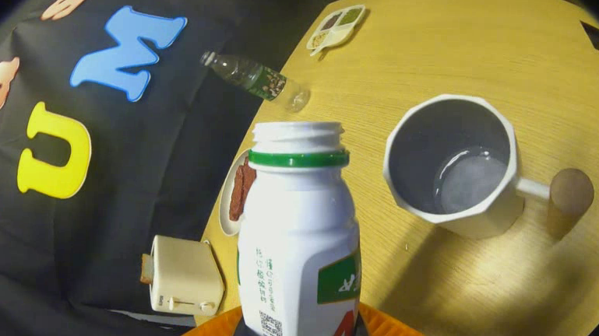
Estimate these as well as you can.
The depth of the white faceted mug at <452, 165> is seven inches.
Of the point at <438, 303> and the point at <147, 165>, the camera is farther from the point at <147, 165>.
When the point at <262, 292> and the point at <470, 192> are compared by camera distance, the farther is the point at <470, 192>.
The estimated depth of the point at <464, 176> from the camera is seven inches.
Along the camera's viewing axis, the point at <429, 126> is six inches out.
